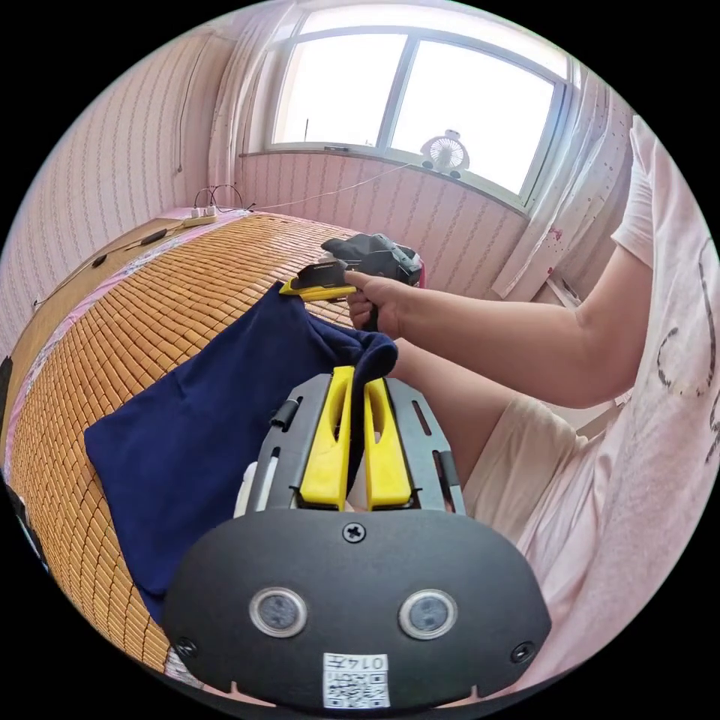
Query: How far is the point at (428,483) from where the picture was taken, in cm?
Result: Approximately 6 cm.
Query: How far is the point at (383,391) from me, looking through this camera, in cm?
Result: Depth: 10 cm.
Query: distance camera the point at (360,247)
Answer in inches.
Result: It's about 20 in away.
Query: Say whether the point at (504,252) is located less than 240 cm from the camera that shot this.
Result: Yes.
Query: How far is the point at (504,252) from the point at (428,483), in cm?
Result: Approximately 156 cm.
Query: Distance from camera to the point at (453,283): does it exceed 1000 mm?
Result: Yes.
